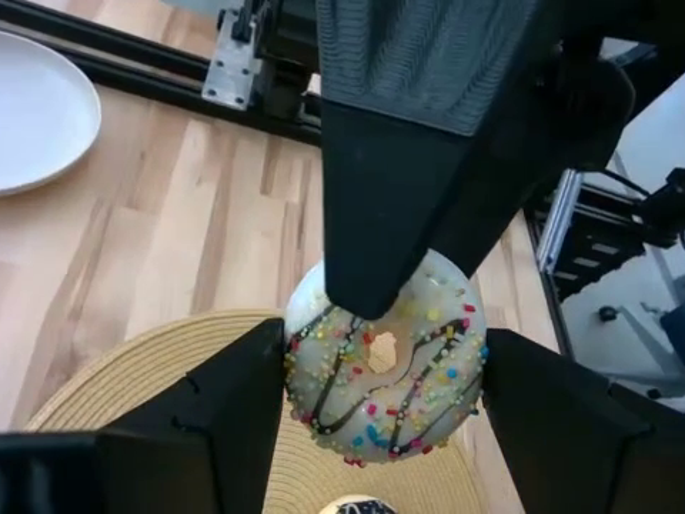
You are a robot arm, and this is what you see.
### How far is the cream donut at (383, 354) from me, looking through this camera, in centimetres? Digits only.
9.3

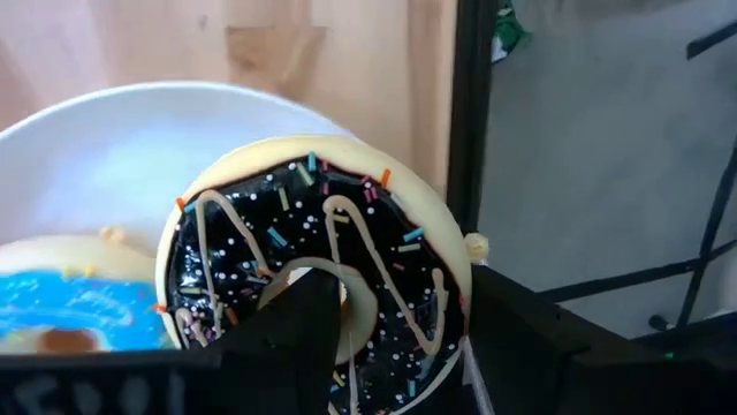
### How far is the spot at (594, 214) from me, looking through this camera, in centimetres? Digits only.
134.8

